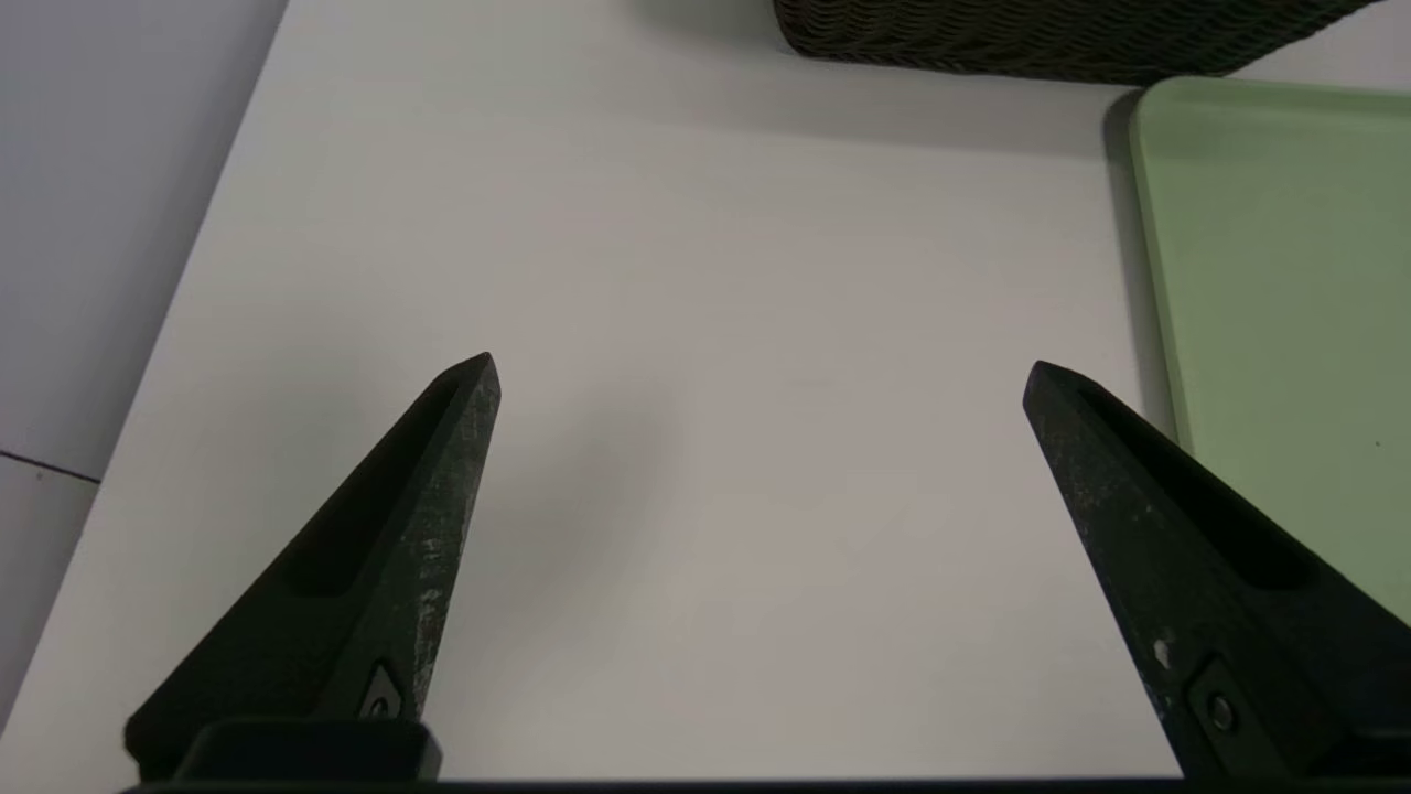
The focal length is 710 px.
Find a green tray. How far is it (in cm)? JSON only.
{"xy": [1271, 163], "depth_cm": 34.2}
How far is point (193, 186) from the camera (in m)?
0.33
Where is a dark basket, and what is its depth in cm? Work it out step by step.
Position in the image: (1133, 42)
Edges: (789, 42), (1290, 42)
Size in the image = 1290 − 789 = 501 px
Actual size ≈ 22.6 cm
Distance from the camera = focal length × actual size / size in the image = 710 × 22.6 / 501 = 32.0 cm
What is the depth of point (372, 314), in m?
0.30
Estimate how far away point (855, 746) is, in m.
0.25
